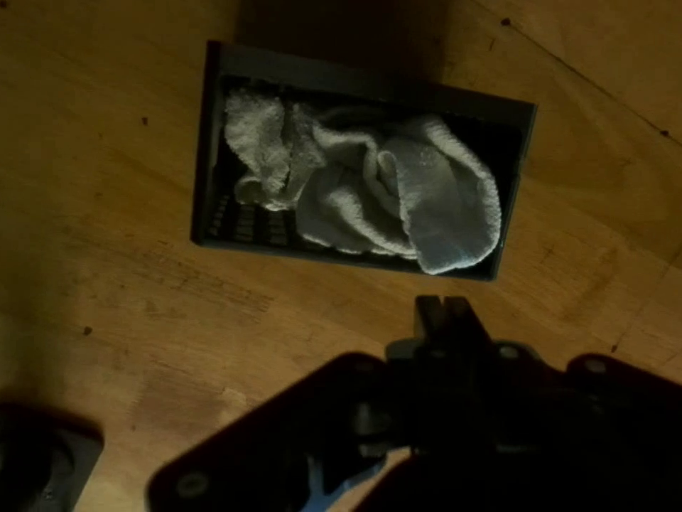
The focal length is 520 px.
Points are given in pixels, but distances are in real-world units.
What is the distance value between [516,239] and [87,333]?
11.97 inches

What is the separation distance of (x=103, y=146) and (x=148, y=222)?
5.2 cm

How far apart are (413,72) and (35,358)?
312 mm

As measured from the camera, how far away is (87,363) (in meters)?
0.356

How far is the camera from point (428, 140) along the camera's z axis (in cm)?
22.3

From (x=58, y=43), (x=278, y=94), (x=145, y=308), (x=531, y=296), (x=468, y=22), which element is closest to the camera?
(x=278, y=94)

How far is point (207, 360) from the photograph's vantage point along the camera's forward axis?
0.368m

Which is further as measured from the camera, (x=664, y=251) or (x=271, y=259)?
(x=664, y=251)

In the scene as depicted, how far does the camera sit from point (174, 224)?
0.339 m

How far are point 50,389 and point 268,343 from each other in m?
0.150

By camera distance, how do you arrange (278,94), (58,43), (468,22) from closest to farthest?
(278,94), (58,43), (468,22)

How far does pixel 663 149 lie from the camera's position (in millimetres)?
372

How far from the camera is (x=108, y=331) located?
352 mm

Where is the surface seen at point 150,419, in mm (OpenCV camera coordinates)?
(-136, 116, 374)

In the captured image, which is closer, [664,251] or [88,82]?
[88,82]

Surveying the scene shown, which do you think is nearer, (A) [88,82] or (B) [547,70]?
(A) [88,82]

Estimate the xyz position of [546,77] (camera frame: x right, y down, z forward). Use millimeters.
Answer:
(137, -119, 346)

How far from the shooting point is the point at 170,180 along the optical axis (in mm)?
332

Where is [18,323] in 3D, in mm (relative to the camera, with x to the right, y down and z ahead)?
(-209, 44, 342)

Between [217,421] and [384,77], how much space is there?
0.924 ft

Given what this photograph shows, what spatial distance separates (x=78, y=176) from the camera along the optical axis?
32.3 cm

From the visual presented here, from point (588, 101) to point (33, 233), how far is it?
374 millimetres

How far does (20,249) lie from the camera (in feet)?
1.083
